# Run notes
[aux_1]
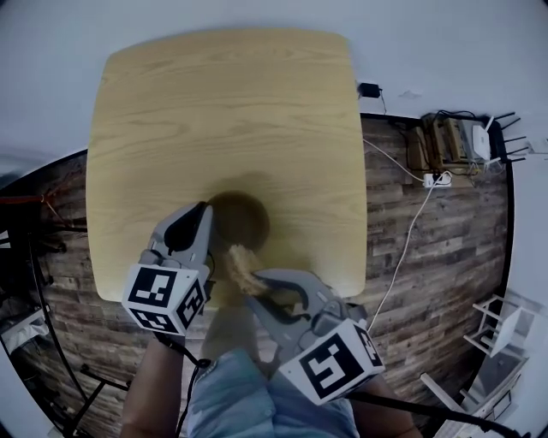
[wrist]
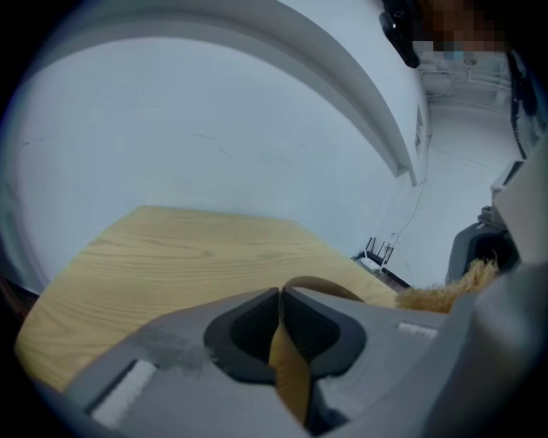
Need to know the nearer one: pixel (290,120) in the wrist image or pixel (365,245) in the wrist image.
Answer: Pixel (290,120) in the wrist image
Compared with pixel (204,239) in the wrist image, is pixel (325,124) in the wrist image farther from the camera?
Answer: Yep
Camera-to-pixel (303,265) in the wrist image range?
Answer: About 259 millimeters
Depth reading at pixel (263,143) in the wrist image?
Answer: About 407 millimeters
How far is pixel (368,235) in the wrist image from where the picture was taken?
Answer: About 1144 millimeters
